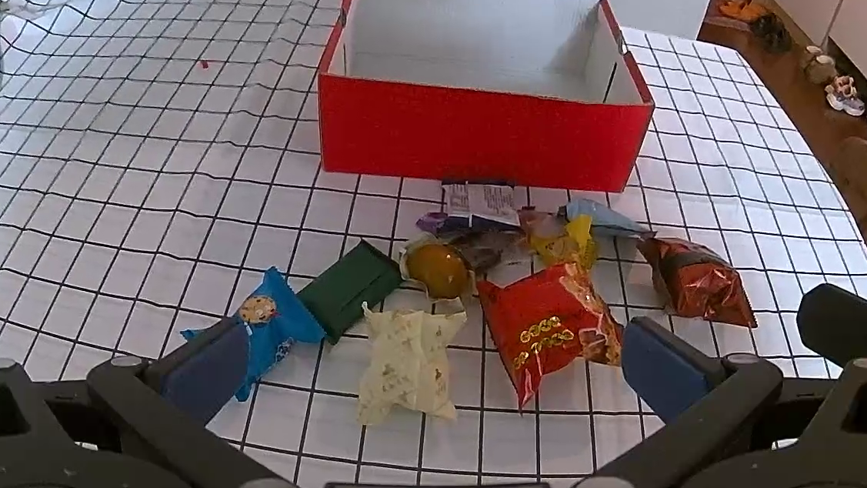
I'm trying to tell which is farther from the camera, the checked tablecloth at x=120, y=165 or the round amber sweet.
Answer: checked tablecloth
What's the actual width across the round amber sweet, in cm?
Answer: 3.6
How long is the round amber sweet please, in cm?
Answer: 5.3
